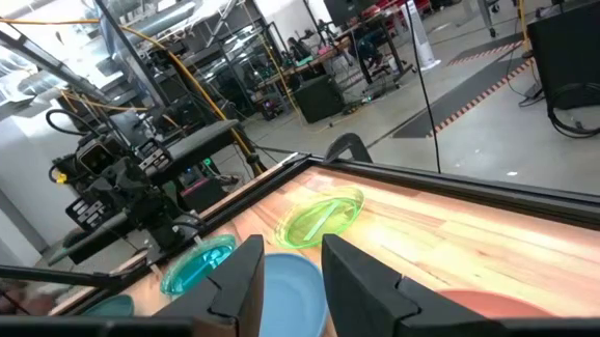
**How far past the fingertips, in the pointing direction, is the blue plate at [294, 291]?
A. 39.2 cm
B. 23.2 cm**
B

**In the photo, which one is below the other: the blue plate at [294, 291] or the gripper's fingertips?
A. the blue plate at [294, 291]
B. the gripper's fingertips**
A

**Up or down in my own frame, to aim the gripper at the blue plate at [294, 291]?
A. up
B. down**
B

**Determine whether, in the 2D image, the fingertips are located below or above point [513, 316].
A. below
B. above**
B

